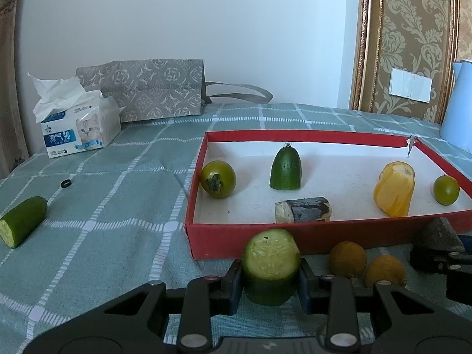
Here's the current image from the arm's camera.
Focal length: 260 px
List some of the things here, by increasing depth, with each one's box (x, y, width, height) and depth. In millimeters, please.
- brown round fruit: [364, 255, 43, 33], 156 mm
- brown round fruit: [329, 242, 38, 37], 163 mm
- yellow peeled fruit: [374, 161, 41, 56], 222 mm
- green tomato: [199, 160, 37, 38], 227 mm
- green tomato: [433, 175, 27, 31], 247 mm
- white tissue pack: [32, 77, 89, 81], 310 mm
- gray patterned bag: [76, 59, 133, 63], 437 mm

